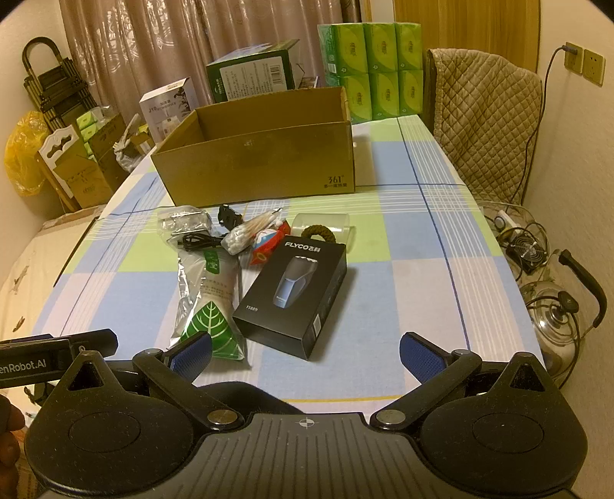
The shaver box at [296, 292] and the spot at [322, 195]: which of them is farther from the lens? Answer: spot at [322, 195]
Between the spot at [96, 286] and the spot at [397, 112], which is nearer the lens? Answer: spot at [96, 286]
Quick sanity check: the spot at [382, 338] more than 640 millimeters out from the camera? Return a boolean. Answer: False
Please compare the spot at [121, 55] and the spot at [75, 161] and say which is nearer to the camera. Answer: spot at [75, 161]
Estimate how far from the lens the spot at [169, 171] is. Give it in mm. Digits only. Answer: 433
how far is the shaver box at [296, 292] from the spot at [169, 171] in real life
Give it in mm. Digits only. Answer: 328
